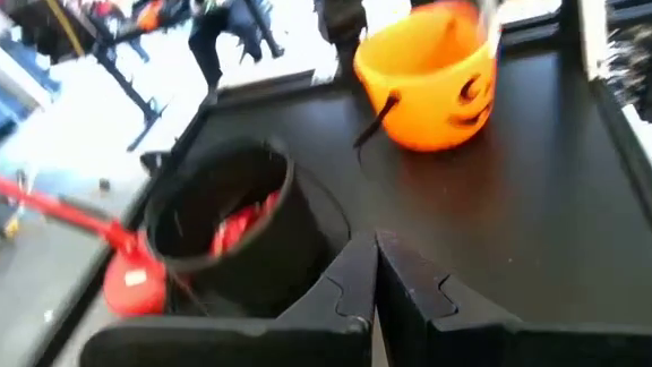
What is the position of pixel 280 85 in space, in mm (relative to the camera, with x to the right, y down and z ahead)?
(-96, -206, 773)

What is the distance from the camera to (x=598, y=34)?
1.594 feet

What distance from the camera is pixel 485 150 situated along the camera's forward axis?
47.3 centimetres

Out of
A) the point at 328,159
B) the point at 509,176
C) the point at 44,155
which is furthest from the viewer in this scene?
the point at 44,155

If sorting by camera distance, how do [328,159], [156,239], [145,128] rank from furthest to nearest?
[145,128] > [328,159] > [156,239]

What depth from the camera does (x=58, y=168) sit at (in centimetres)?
298.0

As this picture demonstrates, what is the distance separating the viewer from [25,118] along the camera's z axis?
3.76 m

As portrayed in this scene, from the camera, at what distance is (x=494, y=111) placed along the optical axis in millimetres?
514

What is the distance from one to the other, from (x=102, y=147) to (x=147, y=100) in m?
0.53

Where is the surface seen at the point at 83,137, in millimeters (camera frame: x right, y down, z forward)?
(-2154, -406, 3238)

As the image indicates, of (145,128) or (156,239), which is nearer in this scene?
(156,239)

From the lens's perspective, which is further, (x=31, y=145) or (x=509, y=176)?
(x=31, y=145)

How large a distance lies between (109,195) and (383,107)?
2487mm

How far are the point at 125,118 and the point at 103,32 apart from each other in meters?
1.25

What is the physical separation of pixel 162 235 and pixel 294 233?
0.15 meters

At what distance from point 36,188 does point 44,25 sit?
1424 mm

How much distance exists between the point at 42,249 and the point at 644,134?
285.3 centimetres

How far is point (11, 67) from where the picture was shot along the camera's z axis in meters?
3.48

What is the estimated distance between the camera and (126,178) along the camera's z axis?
2.48 m

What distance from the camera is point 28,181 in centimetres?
303.2

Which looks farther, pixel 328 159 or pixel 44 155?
pixel 44 155

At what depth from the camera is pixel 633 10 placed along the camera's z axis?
1.739 feet

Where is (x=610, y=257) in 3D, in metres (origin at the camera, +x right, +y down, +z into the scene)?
(0.262, 0.068, 0.332)
